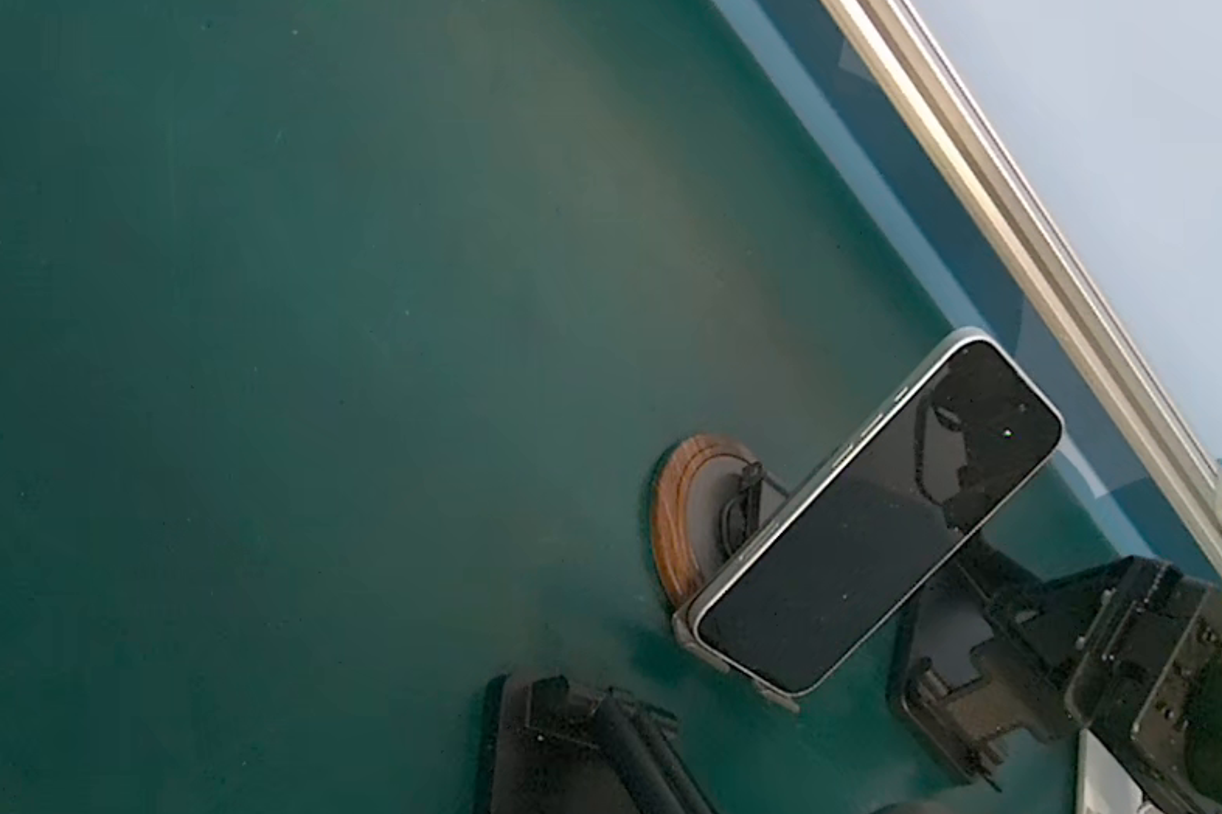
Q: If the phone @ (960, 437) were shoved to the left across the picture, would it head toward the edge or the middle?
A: The middle.
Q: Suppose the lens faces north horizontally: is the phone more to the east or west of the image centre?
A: East.
